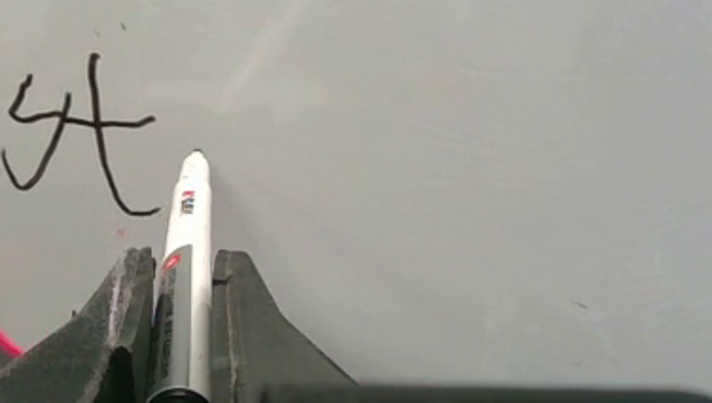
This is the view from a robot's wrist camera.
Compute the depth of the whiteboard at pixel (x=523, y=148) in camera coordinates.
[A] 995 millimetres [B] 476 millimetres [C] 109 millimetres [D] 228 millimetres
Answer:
D
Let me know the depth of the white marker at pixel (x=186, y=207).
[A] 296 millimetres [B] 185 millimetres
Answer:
B
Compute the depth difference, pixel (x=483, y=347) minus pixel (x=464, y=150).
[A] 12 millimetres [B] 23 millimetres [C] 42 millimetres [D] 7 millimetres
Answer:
C
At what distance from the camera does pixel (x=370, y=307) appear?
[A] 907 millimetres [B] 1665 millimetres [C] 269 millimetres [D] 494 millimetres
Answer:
C
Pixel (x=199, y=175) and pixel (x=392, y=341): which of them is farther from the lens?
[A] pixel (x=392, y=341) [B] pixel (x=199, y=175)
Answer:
A
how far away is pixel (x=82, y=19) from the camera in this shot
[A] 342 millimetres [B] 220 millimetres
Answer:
B
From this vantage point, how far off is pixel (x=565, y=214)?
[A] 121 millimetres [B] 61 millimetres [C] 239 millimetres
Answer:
C
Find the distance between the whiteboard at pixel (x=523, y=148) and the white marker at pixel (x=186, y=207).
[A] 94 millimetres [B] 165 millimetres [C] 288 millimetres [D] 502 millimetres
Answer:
A
